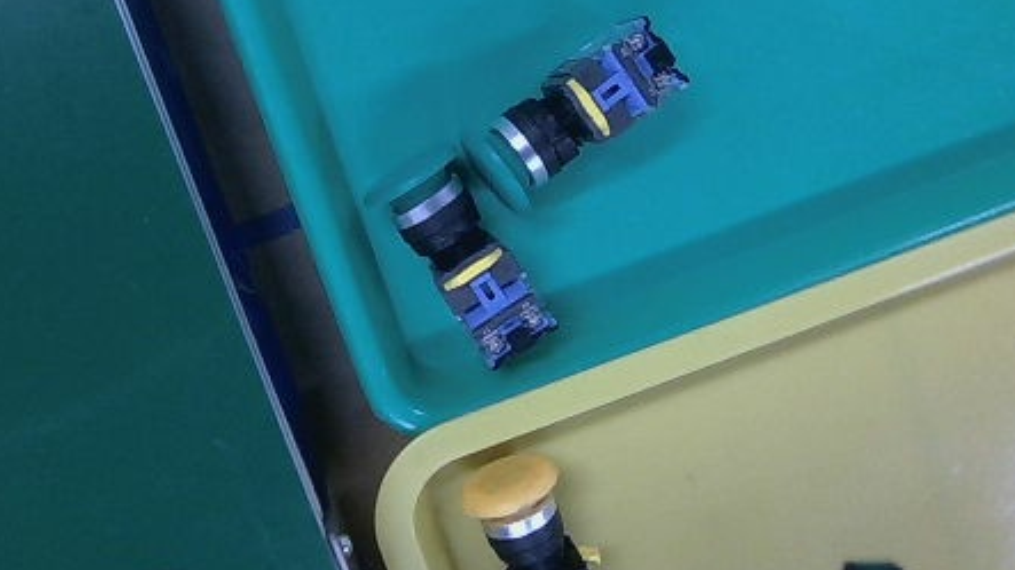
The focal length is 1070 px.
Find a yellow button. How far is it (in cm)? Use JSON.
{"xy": [509, 486], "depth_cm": 39.6}
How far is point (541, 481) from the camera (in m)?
0.394
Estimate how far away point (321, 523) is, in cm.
34.4
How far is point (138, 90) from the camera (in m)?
0.324
